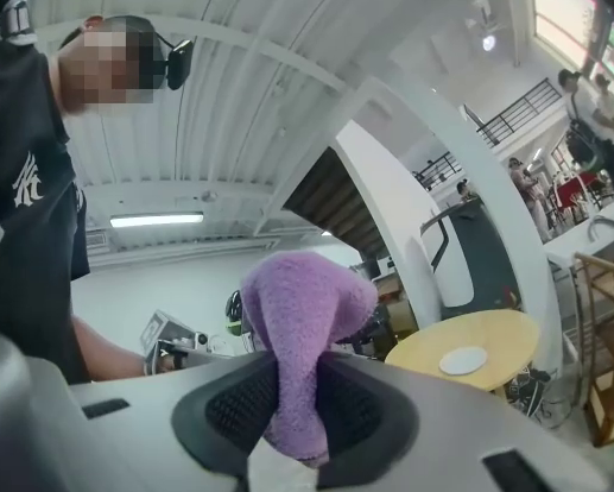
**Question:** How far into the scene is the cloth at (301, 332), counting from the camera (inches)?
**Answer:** 3.6 inches

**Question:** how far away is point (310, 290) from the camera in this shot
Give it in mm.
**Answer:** 98 millimeters

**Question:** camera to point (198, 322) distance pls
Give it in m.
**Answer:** 2.534 meters

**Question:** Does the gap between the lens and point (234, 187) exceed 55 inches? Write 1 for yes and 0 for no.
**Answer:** 1

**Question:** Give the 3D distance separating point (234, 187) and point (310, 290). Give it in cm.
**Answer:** 245.2 centimeters

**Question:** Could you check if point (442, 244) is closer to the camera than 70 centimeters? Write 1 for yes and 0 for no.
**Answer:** 0

